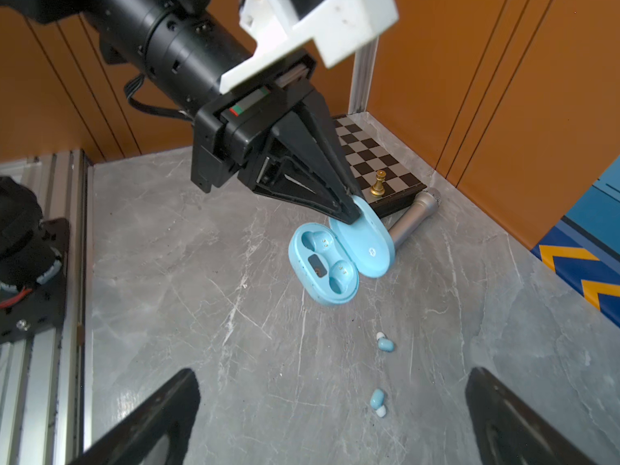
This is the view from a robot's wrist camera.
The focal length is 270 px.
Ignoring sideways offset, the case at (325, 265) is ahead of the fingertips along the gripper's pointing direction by 0.094m.
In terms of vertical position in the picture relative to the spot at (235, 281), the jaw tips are further down.
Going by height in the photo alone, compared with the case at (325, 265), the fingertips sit lower.
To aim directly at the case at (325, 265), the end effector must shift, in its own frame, down.
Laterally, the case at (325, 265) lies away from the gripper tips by 0.003m to the left.
